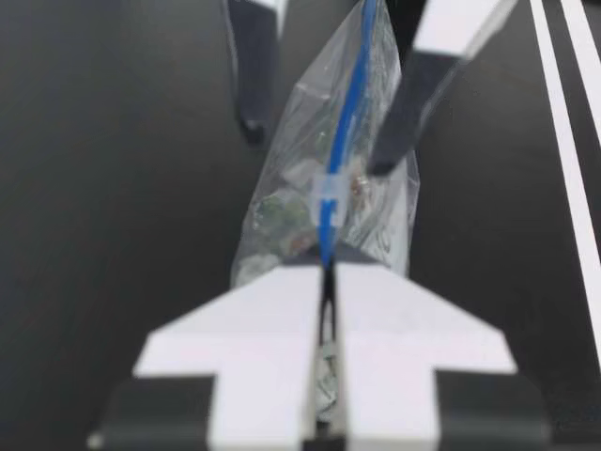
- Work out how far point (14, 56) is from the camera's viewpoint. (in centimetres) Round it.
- 41 centimeters.
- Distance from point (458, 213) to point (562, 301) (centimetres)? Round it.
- 7 centimeters.
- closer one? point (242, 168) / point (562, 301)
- Point (562, 301).
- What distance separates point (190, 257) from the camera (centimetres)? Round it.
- 31 centimeters.
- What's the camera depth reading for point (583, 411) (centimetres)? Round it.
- 26 centimeters.
